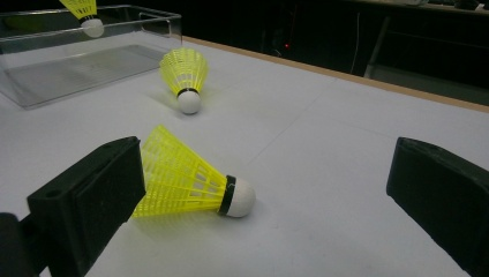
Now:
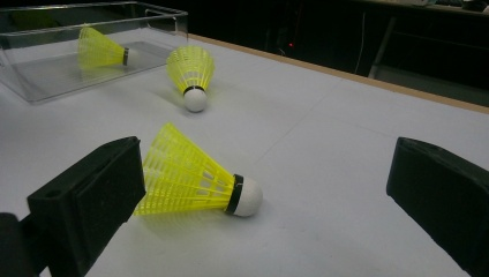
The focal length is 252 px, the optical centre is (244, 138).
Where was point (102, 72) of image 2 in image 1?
[96, 75]
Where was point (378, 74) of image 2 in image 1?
[374, 74]
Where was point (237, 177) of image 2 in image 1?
[229, 178]
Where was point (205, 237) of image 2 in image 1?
[198, 238]
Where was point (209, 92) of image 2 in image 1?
[203, 94]
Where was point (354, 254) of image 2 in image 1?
[346, 252]
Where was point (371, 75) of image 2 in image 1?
[367, 75]
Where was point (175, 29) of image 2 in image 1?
[169, 32]
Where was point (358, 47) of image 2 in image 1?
[353, 47]
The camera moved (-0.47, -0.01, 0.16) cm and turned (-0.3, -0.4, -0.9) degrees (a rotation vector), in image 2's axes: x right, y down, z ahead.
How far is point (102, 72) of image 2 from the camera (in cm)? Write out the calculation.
Same point in image 1: (96, 75)
Lens distortion: small
Without the rotation = (96, 75) rotated by (0.3, 0.4, 0.9) degrees = (99, 72)
Shift in x = 99 − 102 = -3 px, too small to triangulate
Depth ≈ 33.4 cm
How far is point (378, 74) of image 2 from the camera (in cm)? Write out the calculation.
Same point in image 1: (374, 74)
Lens distortion: small
Without the rotation = (374, 74) rotated by (0.3, 0.4, 0.9) degrees = (377, 74)
Shift in x = 377 − 378 = -1 px, too small to triangulate
Depth ≈ 149.7 cm
